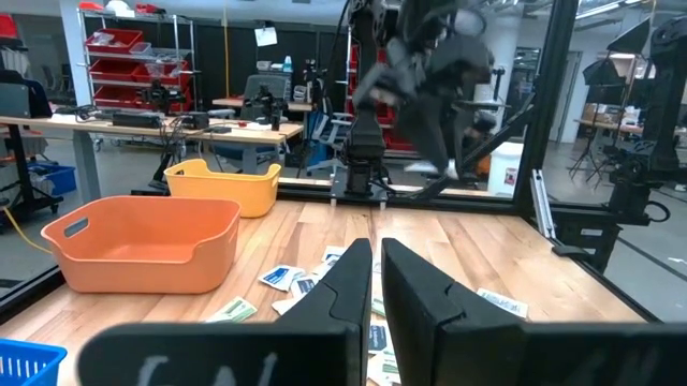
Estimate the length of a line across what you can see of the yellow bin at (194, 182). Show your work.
Actual span ≈ 19.2 cm
Opposite edges: (169, 184), (276, 192)
Span in pixels = √((276 − 169)² + (192 − 184)²) = 107 px
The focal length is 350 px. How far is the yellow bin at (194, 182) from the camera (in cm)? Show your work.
Distance = focal length × actual span / span in pixels = 350 × 19.2 / 107 = 62.8 cm
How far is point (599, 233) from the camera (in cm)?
75.9
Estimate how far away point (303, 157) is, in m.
2.089
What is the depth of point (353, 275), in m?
0.078
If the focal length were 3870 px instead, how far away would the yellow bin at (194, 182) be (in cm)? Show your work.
Distance = focal length × actual span / span in pixels = 3870 × 19.2 / 107 = 694.4 cm
